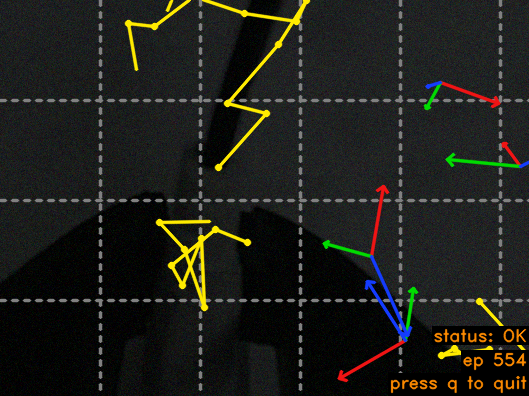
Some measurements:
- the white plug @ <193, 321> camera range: 5 inches
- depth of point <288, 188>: 7 inches
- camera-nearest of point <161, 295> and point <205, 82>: point <161, 295>
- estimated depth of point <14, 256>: 7 inches
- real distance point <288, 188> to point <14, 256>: 2 inches
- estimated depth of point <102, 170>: 7 inches
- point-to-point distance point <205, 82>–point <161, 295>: 3 inches
